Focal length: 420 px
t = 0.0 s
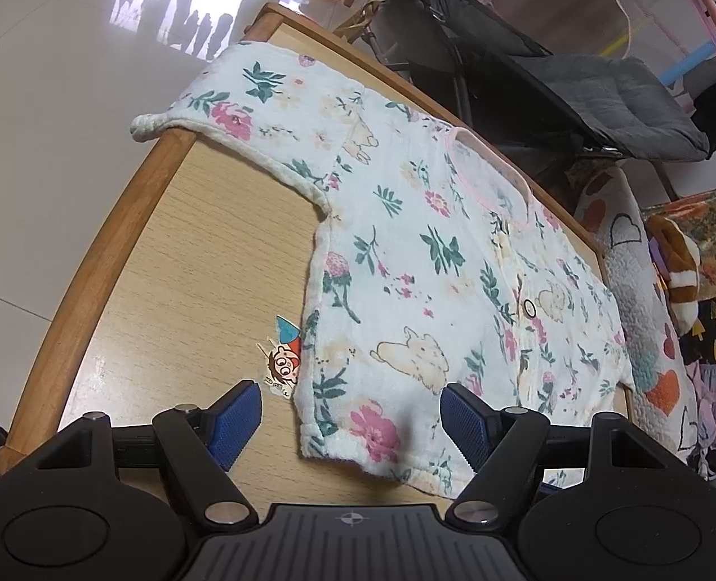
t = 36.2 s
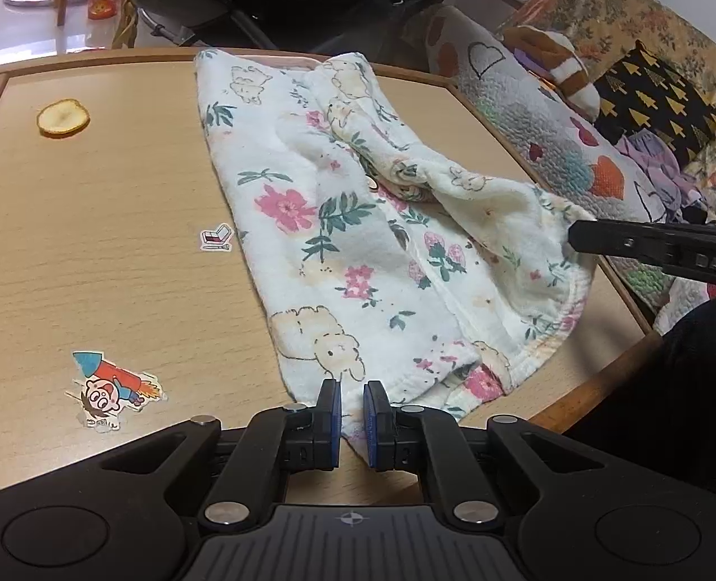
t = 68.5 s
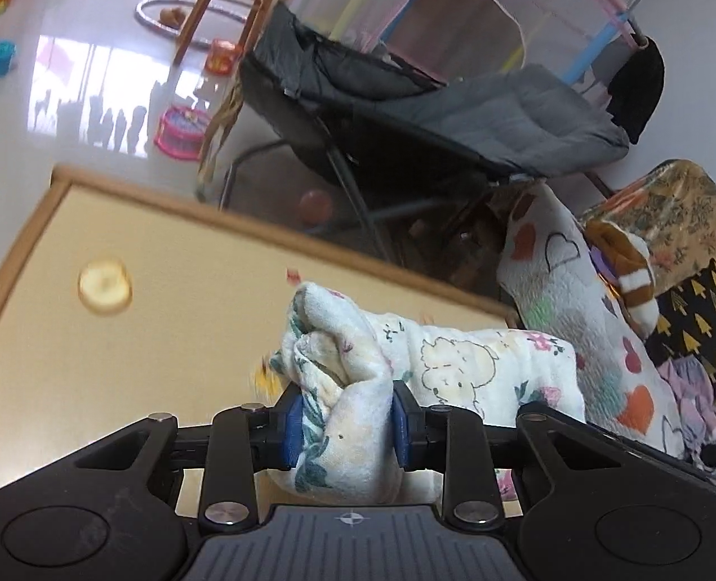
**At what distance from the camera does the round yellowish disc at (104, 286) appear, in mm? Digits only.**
235

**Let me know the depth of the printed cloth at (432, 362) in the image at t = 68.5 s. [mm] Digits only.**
153

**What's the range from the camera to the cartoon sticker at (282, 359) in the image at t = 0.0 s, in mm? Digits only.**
177

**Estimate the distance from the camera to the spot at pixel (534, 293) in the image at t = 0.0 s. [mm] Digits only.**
313

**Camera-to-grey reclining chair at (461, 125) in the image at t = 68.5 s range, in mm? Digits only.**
996

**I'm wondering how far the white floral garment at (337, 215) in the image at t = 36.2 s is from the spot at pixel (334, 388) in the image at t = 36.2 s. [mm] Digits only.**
104

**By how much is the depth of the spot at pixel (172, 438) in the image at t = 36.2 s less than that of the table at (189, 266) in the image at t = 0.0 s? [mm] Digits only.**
89

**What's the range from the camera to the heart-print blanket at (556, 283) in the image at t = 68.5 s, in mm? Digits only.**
978

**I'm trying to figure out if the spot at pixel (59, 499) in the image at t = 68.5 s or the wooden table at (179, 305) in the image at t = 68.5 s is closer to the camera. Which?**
spot at pixel (59, 499) in the image at t = 68.5 s

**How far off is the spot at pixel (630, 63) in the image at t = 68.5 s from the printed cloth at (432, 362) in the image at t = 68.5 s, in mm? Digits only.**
1539

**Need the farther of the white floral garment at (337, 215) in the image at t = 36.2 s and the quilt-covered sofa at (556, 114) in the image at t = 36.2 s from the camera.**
quilt-covered sofa

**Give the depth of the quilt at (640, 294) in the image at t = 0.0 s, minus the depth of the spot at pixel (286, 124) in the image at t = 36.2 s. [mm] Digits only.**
630

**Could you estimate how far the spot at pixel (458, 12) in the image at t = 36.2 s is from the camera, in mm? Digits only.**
1049

